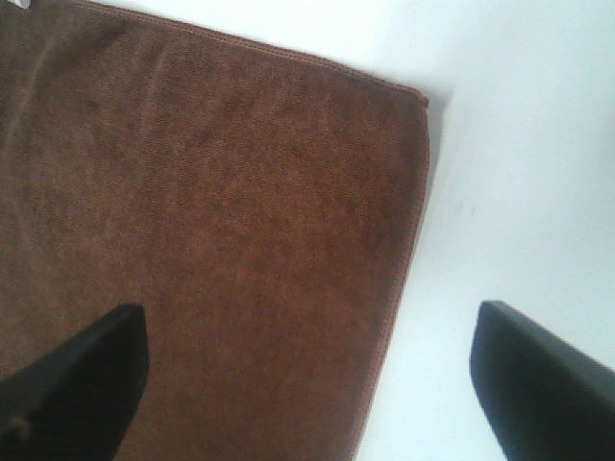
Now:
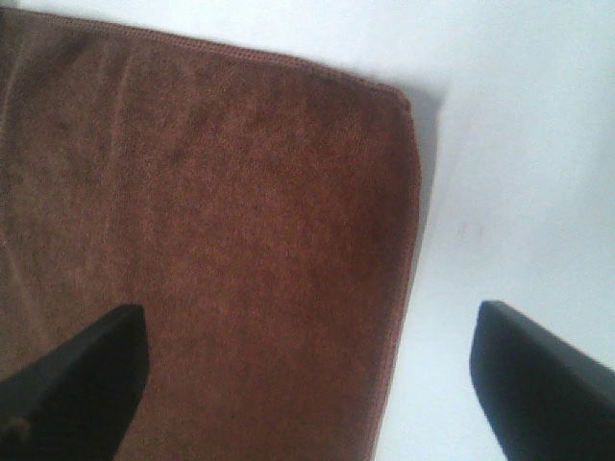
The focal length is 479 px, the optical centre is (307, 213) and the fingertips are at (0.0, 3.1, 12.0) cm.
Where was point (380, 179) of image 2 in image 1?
[392, 164]
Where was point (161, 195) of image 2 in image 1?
[187, 171]
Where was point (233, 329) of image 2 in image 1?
[248, 293]
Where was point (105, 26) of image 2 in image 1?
[144, 16]
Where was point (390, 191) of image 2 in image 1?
[401, 175]
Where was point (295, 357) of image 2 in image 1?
[305, 317]
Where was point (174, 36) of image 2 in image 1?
[212, 31]
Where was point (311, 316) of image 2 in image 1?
[323, 281]
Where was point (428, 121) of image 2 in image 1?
[435, 118]
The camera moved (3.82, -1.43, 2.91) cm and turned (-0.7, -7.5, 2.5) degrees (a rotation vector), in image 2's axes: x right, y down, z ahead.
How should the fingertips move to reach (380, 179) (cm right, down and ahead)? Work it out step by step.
Match in image 1: (392, 164)
Lens distortion: small
Corrected for the turn = (392, 164) rotated by (0.7, 7.5, -2.5) degrees = (456, 151)
Shift in x = 456 - 380 = 76 px
Pixels from centre = 456 - 307 = 149 px
Depth = (focal length * move right - pixels from centre * move ahead) / shift = (479 * 3.82 - 149 * 2.91) / 76 = (1829.78 - 433.59) / 76 = 1396.19 / 76 = 18.4 cm
Right of the camera = (x - centre x) * depth / focal length = (380 - 307) * 18.4 / 479 = 2.8 cm
Down from the camera = (y - centre y) * depth / focal length = (179 - 213) * 18.4 / 479 = -1.3 cm
From the fingertips = (right, down, depth) - fingertips = (2.8, -1.3, 18.4) - (0.0, 3.1, 12.0) = (2.8, -4.4, 6.4) cm
If I closed now, would that point be between the fingertips? no
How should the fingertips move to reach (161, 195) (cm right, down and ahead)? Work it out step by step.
Match in image 1: (187, 171)
Lens distortion: small
Corrected for the turn = (187, 171) rotated by (0.7, 7.5, -2.5) degrees = (250, 170)
Shift in x = 250 - 161 = 89 px
Pixels from centre = 250 - 307 = -57 px
Depth = (focal length * move right - pixels from centre * move ahead) / shift = (479 * 3.82 - (-57) * 2.91) / 89 = (1829.78 - (-165.87)) / 89 = 1995.65 / 89 = 22.4 cm
Right of the camera = (x - centre x) * depth / focal length = (161 - 307) * 22.4 / 479 = -6.8 cm
Down from the camera = (y - centre y) * depth / focal length = (195 - 213) * 22.4 / 479 = -0.8 cm
From the fingertips = (right, down, depth) - fingertips = (-6.8, -0.8, 22.4) - (0.0, 3.1, 12.0) = (-6.8, -3.9, 10.4) cm
If I closed now, would that point be between the fingertips? no
